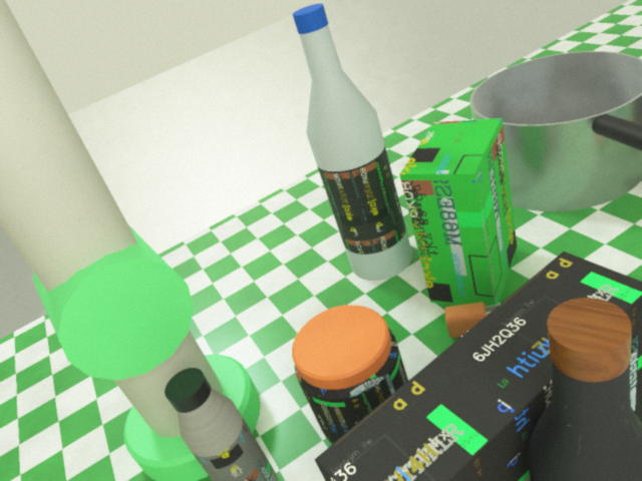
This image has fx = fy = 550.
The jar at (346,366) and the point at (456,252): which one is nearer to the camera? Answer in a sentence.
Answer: Comparing the jar at (346,366) with the point at (456,252), the nearer to the camera is the jar at (346,366).
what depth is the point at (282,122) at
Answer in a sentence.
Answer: From the lens, the point at (282,122) is about 284.5 cm away.
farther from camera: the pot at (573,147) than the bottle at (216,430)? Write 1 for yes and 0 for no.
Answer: 1
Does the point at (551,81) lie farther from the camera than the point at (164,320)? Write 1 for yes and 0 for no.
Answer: 1
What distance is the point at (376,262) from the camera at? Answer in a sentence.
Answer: The point at (376,262) appears at a camera distance of 62.3 cm.
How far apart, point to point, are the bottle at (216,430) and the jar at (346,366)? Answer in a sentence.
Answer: As the crow flies, the bottle at (216,430) to the jar at (346,366) is 10.6 cm.
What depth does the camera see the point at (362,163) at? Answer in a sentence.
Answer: The point at (362,163) sits 55.4 cm from the camera.
